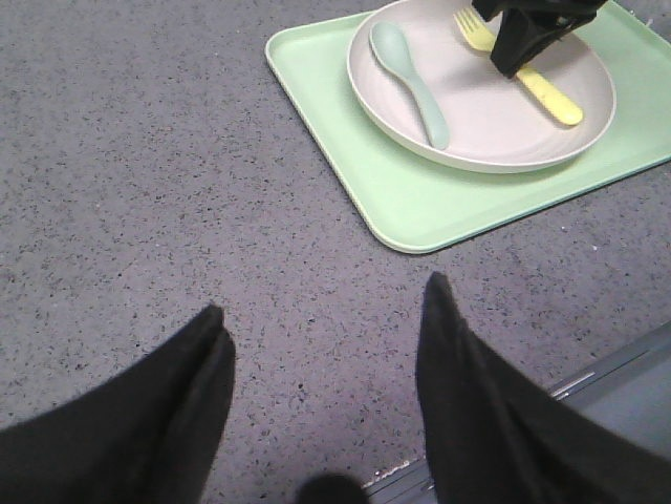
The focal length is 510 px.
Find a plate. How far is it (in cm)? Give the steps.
Location: (501, 133)
Edges: (348, 49), (606, 129)
Apparent size = sqrt((606 - 348)^2 + (129 - 49)^2) = 270 px
Physical size: about 21.6 cm
Depth = focal length * physical size / apparent size = 510 * 21.6 / 270 = 40.8 cm
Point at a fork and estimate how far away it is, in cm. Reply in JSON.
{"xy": [480, 39], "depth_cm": 49.3}
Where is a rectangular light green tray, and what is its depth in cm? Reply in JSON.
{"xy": [420, 205], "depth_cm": 38.0}
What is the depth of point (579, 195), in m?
0.40
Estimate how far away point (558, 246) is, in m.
0.37
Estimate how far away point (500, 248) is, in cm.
36.4
